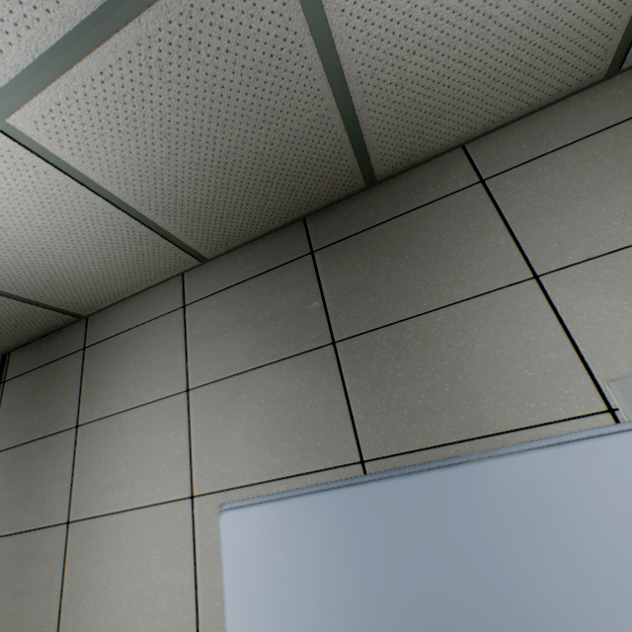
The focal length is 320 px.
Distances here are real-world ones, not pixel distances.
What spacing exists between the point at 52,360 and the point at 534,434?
8.92 ft

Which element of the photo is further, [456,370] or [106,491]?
[106,491]

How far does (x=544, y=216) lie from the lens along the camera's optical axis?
1.22 m

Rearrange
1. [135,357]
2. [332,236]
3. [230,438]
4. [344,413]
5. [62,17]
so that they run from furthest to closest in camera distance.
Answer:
[135,357]
[332,236]
[230,438]
[344,413]
[62,17]

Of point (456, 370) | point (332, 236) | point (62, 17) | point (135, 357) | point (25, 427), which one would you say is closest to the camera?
point (62, 17)

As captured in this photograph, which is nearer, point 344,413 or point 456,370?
point 456,370

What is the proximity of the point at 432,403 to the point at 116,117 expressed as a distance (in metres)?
1.47

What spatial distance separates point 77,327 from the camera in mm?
2137

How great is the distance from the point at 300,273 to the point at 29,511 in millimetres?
2043

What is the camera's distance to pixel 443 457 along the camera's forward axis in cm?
111

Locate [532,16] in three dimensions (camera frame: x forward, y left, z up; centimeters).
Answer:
(101, -70, 96)

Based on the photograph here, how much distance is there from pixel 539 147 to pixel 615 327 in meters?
0.79

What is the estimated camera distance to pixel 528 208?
126cm

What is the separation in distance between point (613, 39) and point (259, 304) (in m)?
1.72

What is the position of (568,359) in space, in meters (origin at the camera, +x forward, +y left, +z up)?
(1.06, -0.85, -0.15)

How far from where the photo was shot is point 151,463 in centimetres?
157

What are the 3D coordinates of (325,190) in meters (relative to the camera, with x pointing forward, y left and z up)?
(1.51, -0.04, 0.60)

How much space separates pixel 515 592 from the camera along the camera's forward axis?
83 cm

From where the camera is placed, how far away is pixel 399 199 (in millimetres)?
1492

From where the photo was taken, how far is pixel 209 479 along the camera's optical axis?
142 cm

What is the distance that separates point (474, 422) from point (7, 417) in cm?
284

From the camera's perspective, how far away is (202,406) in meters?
1.56

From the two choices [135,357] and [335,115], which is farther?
[135,357]
